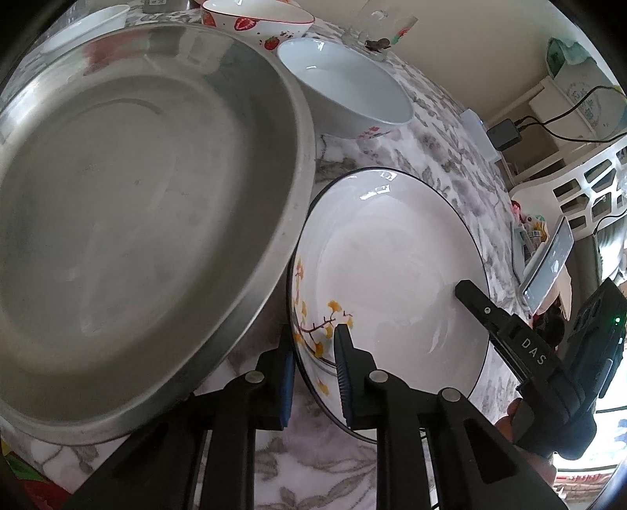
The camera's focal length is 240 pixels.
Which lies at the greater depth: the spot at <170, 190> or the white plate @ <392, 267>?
The white plate @ <392, 267>
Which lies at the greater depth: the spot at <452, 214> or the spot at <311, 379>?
The spot at <452, 214>
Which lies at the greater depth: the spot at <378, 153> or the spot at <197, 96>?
The spot at <378, 153>
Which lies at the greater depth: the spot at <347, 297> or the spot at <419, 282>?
The spot at <419, 282>
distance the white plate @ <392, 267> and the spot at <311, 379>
97 millimeters
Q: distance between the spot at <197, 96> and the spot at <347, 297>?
152 millimeters
